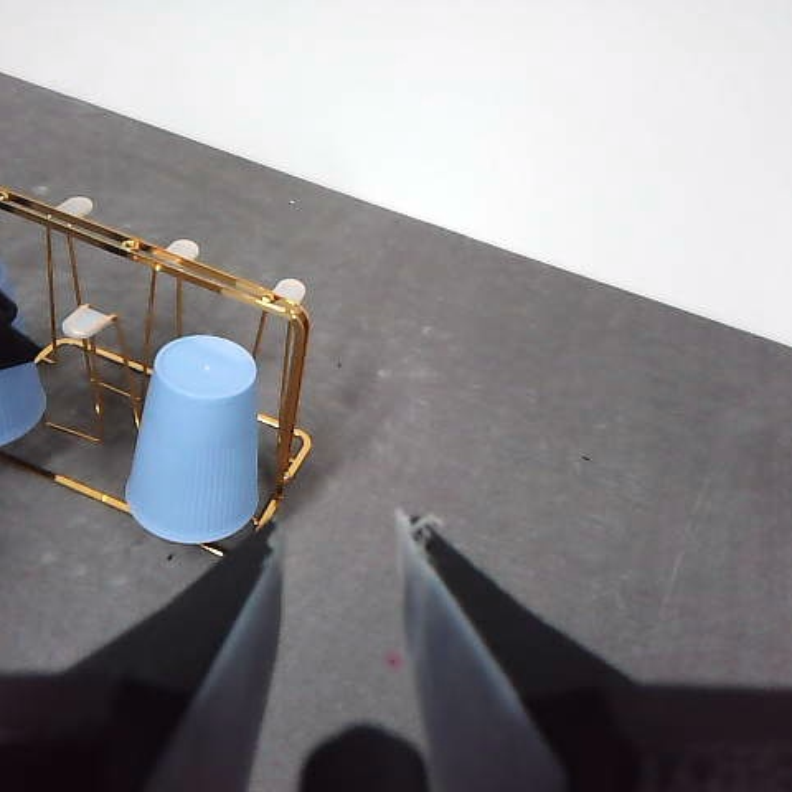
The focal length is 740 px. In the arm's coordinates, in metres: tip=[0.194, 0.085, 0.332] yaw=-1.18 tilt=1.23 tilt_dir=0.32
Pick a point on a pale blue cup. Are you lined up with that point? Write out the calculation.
Pale blue cup: at (193, 479)
Going straight down, the gripper lands: below the picture
Offset right in the picture: about -0.046 m
Offset up in the picture: about 0.196 m
Picture right, in the arm's axes = (cos(yaw), sin(yaw)) = (cos(-1.18), sin(-1.18)) = (0.381, -0.925)
Picture up, in the arm's axes = (-sin(yaw), cos(yaw)) = (0.925, 0.381)
Move = offset right * picture right + offset up * picture up = -0.046 * (0.381, -0.925) + 0.196 * (0.925, 0.381) = (0.164, 0.117) m
New position = tip + move = (0.194, 0.085) + (0.164, 0.117) = (0.358, 0.202) m
Length of the move = sqrt(0.164^2 + 0.117^2) = 0.201 m
Lined up (within 0.02 m)? 0.201 >= 0.02, so no
